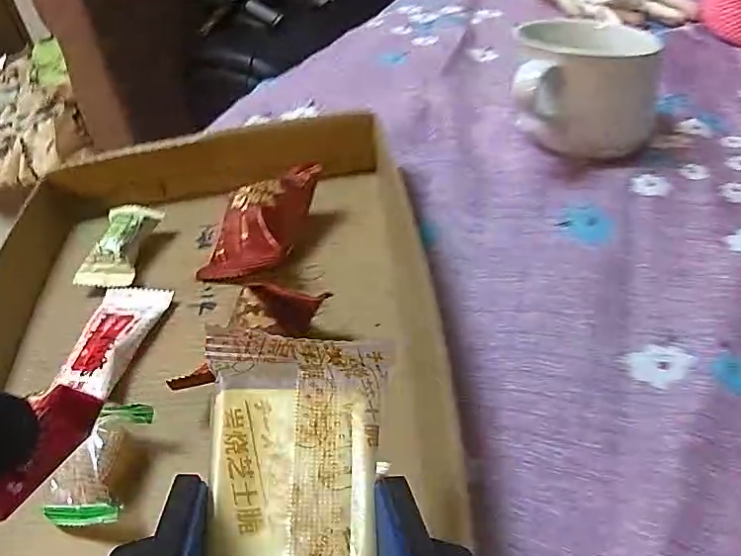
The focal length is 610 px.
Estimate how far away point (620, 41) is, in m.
0.279
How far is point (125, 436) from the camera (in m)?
0.238
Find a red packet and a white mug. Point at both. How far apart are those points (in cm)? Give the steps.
Red packet: pixel (263, 225), depth ≈ 27.2 cm
White mug: pixel (587, 81), depth ≈ 25.7 cm
Offset in the image plane ≈ 17.8 cm
Depth offset = 27.2 - 25.7 = 1.5 cm
Straight-line distance = √(offset in the image plane² + depth offset²) = √(17.8² + 1.5²) = 17.9 cm
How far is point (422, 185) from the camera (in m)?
0.317
